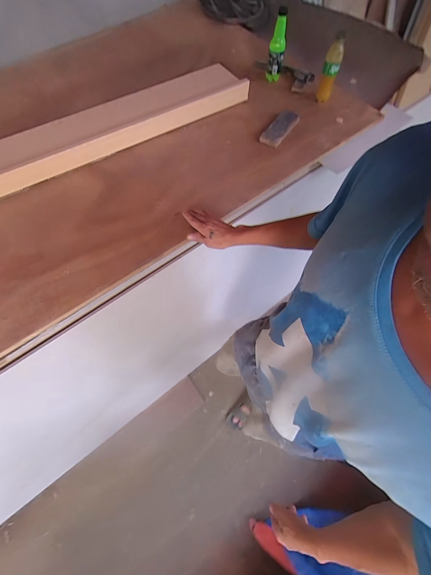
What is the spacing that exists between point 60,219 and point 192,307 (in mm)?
518

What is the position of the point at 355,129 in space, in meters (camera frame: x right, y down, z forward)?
(0.474, -0.534, 0.849)

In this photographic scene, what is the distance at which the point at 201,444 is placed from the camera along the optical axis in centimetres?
129.0

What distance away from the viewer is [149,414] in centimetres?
129.0

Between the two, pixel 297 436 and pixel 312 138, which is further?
pixel 312 138

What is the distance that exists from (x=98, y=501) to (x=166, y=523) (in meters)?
0.34

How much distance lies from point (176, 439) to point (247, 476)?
394mm

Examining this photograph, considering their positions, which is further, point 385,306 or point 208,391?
point 208,391

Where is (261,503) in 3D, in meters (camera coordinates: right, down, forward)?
(0.215, 1.018, 1.185)

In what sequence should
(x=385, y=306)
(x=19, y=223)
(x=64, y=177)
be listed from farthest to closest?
(x=64, y=177) → (x=19, y=223) → (x=385, y=306)

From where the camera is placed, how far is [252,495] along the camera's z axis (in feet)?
3.96

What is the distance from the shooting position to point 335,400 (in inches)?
9.85

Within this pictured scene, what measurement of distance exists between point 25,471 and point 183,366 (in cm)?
73.5

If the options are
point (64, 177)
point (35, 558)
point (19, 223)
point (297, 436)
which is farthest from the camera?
point (35, 558)

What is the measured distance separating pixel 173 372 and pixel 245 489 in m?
0.66

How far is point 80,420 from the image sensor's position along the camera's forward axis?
1033mm

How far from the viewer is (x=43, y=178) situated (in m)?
0.80

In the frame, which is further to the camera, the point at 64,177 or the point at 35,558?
the point at 35,558

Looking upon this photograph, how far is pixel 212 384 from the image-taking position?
1.40m

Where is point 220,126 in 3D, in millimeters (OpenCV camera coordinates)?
(19, -581, 907)

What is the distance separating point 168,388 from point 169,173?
3.371 ft

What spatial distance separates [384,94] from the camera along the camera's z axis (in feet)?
3.20

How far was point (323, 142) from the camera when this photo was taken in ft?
2.73
